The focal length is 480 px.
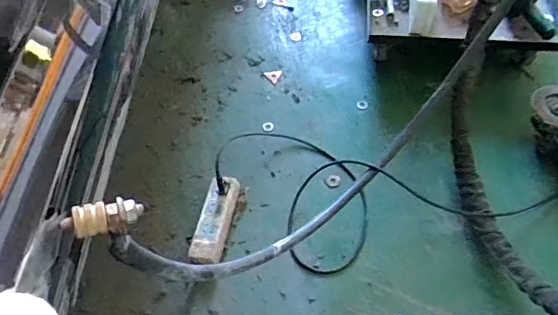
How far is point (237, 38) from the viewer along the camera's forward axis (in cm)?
123.1

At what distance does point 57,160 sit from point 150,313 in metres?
0.571

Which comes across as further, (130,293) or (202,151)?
(202,151)

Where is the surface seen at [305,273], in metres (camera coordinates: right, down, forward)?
(0.049, 0.214, 0.893)

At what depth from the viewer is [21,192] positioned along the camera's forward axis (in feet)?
1.052

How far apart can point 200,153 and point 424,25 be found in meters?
0.544

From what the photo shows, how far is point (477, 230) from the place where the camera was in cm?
90.0

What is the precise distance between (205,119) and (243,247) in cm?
31.8

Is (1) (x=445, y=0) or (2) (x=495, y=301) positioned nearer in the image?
(2) (x=495, y=301)

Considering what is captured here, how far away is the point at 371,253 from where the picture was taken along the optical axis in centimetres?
91.0

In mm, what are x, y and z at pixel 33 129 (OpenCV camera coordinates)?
(-169, -19, 334)

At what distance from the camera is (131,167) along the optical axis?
3.406 feet

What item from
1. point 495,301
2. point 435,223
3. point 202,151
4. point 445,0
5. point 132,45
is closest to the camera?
point 132,45

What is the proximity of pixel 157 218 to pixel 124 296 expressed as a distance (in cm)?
17.8

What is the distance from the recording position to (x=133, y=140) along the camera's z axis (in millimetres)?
1059

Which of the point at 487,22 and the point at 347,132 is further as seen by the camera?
the point at 347,132

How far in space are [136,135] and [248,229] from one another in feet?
1.097

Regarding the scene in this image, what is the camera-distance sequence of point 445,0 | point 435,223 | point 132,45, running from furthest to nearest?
point 445,0 > point 435,223 > point 132,45

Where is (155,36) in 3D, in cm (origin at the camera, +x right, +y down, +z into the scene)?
(-30.3, -29.6, 118.9)

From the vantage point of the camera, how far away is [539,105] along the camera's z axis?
3.257ft

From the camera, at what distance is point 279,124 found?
107.9 centimetres

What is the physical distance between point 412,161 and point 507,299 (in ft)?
1.099

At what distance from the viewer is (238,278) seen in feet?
2.909
